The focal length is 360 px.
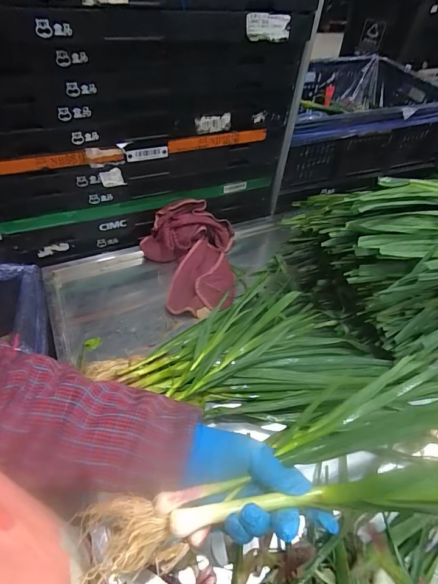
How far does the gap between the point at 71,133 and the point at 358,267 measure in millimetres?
538

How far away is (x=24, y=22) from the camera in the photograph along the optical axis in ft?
1.591

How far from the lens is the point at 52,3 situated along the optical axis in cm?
47.7

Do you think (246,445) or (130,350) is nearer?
(246,445)

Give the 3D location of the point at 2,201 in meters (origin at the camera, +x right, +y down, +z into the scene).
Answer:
(-0.389, -0.164, 0.649)

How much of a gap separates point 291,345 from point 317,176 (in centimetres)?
56.2

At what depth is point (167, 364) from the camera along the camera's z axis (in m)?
0.595

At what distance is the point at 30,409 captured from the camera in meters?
0.319

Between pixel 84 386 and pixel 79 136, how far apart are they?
1.536 feet

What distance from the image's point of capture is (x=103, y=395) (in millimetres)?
352

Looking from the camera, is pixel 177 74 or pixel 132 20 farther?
pixel 177 74

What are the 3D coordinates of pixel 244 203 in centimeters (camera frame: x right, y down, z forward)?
(6.2, -21.6, 88.1)

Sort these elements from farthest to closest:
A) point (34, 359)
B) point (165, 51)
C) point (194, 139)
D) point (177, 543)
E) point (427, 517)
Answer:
point (194, 139)
point (165, 51)
point (427, 517)
point (34, 359)
point (177, 543)

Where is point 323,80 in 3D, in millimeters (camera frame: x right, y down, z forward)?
(350, -710, 1212)

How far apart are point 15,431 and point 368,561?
44.6cm

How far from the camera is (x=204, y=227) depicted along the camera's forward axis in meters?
0.798

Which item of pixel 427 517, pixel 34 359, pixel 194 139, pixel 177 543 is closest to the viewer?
pixel 177 543

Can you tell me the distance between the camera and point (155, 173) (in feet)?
2.394

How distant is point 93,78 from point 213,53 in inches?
7.73

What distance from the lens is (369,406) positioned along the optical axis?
0.377 metres

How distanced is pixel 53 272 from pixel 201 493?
22.77 inches

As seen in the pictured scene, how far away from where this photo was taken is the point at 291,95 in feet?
2.319

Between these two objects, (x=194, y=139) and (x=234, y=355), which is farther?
(x=194, y=139)
